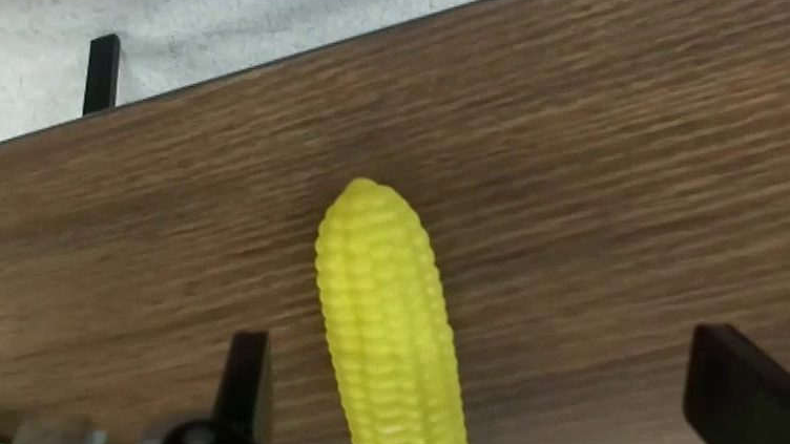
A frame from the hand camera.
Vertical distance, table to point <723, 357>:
7.3 cm
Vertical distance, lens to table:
20.7 cm
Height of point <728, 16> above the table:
0.0 cm
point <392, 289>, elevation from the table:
3.6 cm
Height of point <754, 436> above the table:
8.9 cm
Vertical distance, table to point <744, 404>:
8.4 cm
